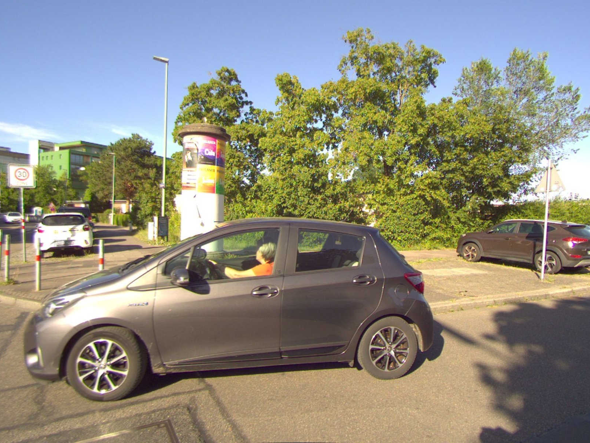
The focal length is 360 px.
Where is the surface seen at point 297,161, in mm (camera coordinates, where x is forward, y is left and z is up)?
(18977, -116, 2987)

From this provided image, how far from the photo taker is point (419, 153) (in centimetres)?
1742

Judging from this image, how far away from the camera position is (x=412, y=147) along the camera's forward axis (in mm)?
16436

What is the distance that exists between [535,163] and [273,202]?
13421 millimetres

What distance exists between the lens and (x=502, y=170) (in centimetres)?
1849

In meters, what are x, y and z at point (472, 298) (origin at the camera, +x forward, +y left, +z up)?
(6.91, -3.41, -1.42)

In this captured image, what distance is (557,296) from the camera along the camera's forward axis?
7654mm

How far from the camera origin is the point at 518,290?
7718 mm

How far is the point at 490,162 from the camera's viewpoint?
18178 millimetres

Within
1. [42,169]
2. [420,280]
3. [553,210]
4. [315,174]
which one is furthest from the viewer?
[42,169]

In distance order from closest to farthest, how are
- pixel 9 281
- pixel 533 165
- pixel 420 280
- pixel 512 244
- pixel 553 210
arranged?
pixel 420 280, pixel 9 281, pixel 512 244, pixel 533 165, pixel 553 210

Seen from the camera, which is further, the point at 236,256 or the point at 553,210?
the point at 553,210

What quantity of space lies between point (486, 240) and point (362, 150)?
6.29 m

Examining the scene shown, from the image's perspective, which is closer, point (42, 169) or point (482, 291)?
point (482, 291)

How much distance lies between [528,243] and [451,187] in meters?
6.82

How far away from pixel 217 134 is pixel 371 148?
24.4 ft

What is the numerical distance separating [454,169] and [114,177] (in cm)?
4719

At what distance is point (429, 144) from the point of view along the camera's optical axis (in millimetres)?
18031

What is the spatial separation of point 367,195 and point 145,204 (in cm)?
1593

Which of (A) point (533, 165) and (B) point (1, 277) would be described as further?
(A) point (533, 165)

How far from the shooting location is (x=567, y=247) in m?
10.9

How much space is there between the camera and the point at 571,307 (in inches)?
263

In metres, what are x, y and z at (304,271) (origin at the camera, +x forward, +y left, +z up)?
(3.35, -0.09, -0.45)
